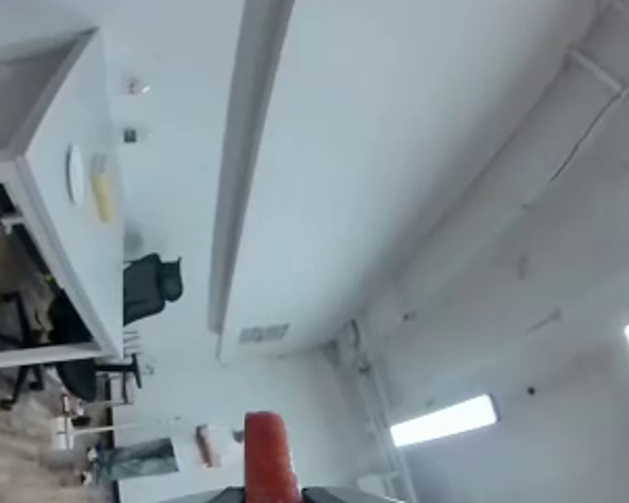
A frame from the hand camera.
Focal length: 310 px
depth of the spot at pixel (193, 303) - 278 cm
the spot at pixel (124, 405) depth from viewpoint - 283 cm
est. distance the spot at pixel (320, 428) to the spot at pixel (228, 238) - 265 cm
